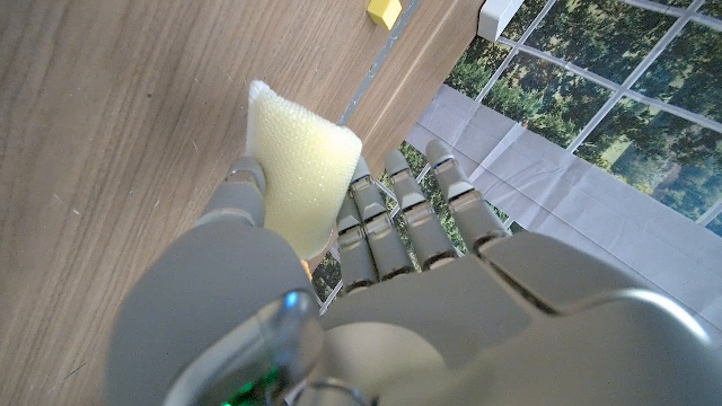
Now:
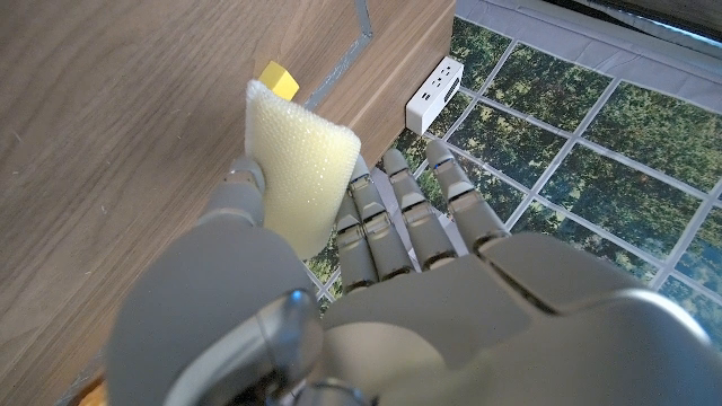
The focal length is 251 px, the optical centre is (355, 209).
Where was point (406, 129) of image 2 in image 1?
[477, 36]
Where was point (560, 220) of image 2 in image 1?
[652, 114]
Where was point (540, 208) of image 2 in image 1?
[631, 103]
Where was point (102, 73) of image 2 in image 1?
[283, 26]
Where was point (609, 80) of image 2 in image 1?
out of view
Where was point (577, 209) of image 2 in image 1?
[676, 99]
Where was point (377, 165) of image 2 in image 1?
[446, 81]
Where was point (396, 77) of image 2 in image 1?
out of view
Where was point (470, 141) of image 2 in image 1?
[552, 39]
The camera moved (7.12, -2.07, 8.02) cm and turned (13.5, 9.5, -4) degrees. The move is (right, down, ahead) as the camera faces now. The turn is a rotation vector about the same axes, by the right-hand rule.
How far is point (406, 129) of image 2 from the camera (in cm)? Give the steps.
In image 1: (477, 36)
Lens distortion: small, but non-square pixels can throw off triangulation
Depth ≈ 59.1 cm
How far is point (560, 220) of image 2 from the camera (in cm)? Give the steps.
In image 1: (652, 114)
Lens distortion: small, but non-square pixels can throw off triangulation
Depth ≈ 43.8 cm
